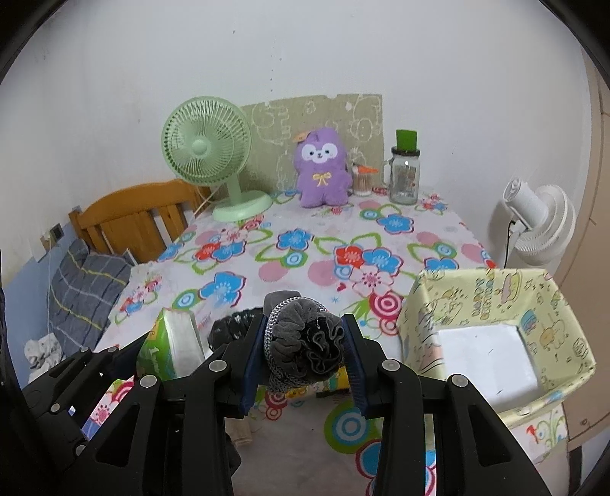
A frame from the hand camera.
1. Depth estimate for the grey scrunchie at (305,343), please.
~3.7 inches.
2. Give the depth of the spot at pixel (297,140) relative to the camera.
~22.4 inches.
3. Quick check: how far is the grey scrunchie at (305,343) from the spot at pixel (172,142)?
~20.7 inches.
